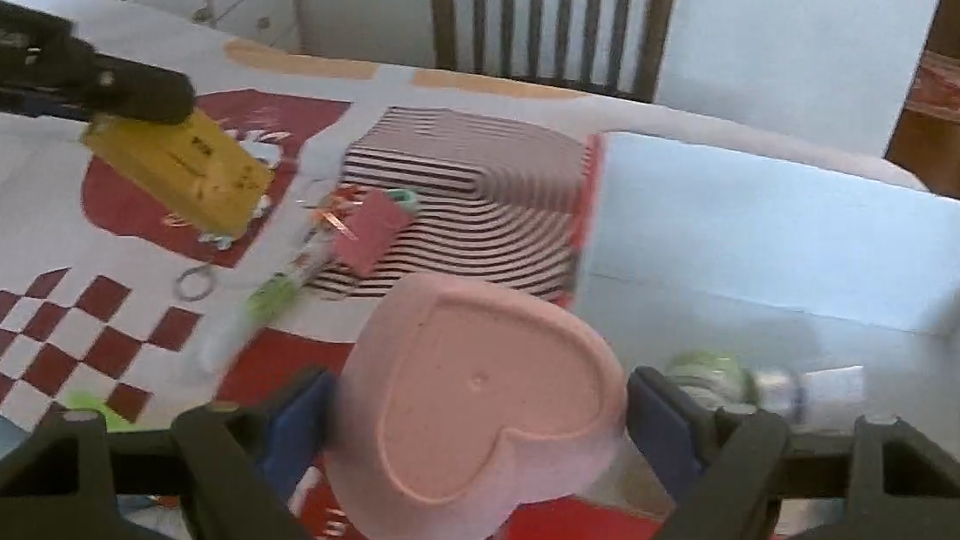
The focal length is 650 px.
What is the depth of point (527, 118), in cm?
55.0
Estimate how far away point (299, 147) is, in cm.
49.0
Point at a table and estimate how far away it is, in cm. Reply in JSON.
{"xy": [20, 234], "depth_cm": 43.7}
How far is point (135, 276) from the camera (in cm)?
40.4
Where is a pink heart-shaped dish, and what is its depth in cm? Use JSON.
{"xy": [481, 408], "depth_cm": 11.8}
